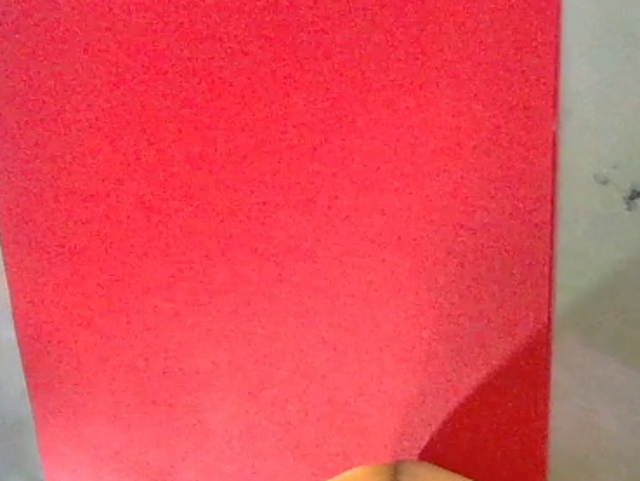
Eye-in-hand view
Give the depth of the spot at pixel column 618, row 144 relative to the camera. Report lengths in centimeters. 6.6 cm
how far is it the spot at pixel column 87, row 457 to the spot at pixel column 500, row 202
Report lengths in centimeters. 10.4 cm
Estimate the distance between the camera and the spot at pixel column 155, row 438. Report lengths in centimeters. 12.4 cm
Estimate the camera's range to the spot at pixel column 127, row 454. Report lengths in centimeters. 13.0 cm
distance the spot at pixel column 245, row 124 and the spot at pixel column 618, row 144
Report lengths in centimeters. 4.9 cm
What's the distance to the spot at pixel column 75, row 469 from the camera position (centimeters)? 14.3 cm
